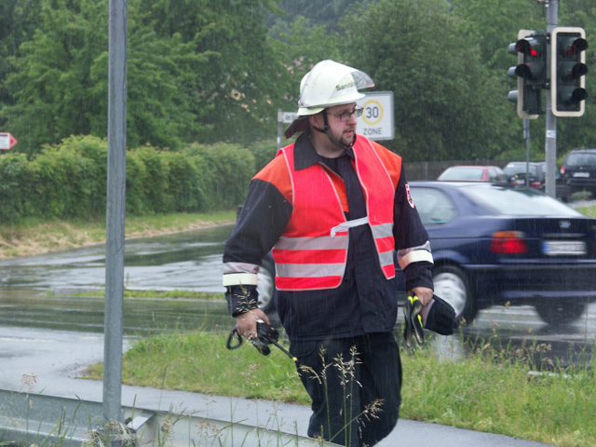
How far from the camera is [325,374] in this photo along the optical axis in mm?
3514

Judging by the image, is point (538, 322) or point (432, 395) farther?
point (538, 322)

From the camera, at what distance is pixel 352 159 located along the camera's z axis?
367cm

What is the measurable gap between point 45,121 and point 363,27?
20184 millimetres

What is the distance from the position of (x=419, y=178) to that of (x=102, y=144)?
82.7 ft

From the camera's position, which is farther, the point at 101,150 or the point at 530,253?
the point at 101,150

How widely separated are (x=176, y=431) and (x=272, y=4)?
53235 mm

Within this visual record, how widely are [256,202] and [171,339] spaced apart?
14.2 ft

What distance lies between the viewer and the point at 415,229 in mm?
3846

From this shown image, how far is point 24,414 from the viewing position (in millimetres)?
4535

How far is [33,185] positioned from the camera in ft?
81.5

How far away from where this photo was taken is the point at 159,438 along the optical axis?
3.91 m

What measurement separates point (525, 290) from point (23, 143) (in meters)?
39.7

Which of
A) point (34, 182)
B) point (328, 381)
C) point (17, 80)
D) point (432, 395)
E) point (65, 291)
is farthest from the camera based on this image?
point (17, 80)

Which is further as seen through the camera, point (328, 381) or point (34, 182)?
point (34, 182)

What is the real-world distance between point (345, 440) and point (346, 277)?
0.64 m

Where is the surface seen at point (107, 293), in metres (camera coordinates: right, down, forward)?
(-0.84, 0.31, 3.95)

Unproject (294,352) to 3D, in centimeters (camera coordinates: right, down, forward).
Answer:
(-1, 52, 362)

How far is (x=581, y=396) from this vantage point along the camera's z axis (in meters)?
5.26

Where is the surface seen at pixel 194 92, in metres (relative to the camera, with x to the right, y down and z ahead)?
(-6.16, -7.76, 53.09)

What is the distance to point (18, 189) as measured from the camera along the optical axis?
78.6ft

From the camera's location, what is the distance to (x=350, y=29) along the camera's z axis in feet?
179

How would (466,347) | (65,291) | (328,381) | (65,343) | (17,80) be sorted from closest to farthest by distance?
(328,381), (466,347), (65,343), (65,291), (17,80)
